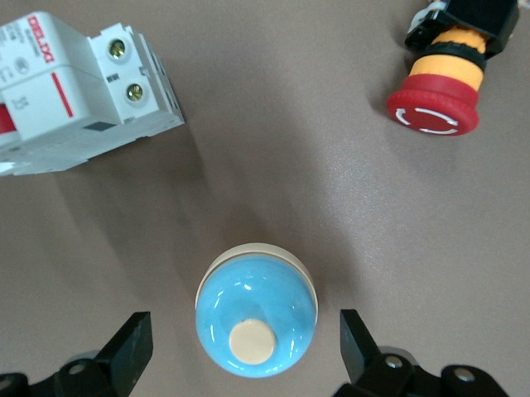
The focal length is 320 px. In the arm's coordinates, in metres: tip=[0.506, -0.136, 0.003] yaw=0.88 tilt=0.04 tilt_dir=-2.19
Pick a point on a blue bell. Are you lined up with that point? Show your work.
Blue bell: pixel (255, 310)
Spot straight below the gripper: (245, 316)
Offset right in the image ≈ 0.007 m
Offset up in the image ≈ 0.016 m
Image right, in the arm's axes = (cos(yaw), sin(yaw)) = (cos(0.88), sin(0.88)) = (0.637, 0.771)
Image up, in the arm's axes = (-sin(yaw), cos(yaw)) = (-0.771, 0.637)
Move = offset right * image right + offset up * image up = 0.007 * (0.637, 0.771) + 0.016 * (-0.771, 0.637) = (-0.008, 0.016) m
New position = tip + move = (0.506, -0.136) + (-0.008, 0.016) = (0.498, -0.120) m
Length of the move = sqrt((-0.008)^2 + 0.016^2) = 0.018 m
Lined up (within 0.02 m)? 0.018 < 0.02, so yes
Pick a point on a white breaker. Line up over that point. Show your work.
White breaker: pixel (74, 93)
Spot straight below the gripper: (245, 316)
Offset right in the image ≈ -0.049 m
Offset up in the image ≈ 0.103 m
Image right, in the arm's axes = (cos(yaw), sin(yaw)) = (cos(0.88), sin(0.88)) = (0.637, 0.771)
Image up, in the arm's axes = (-sin(yaw), cos(yaw)) = (-0.771, 0.637)
Move = offset right * image right + offset up * image up = -0.049 * (0.637, 0.771) + 0.103 * (-0.771, 0.637) = (-0.111, 0.028) m
New position = tip + move = (0.506, -0.136) + (-0.111, 0.028) = (0.395, -0.108) m
Length of the move = sqrt((-0.111)^2 + 0.028^2) = 0.114 m
Lined up already (within 0.02 m)? 0.114 >= 0.02, so no
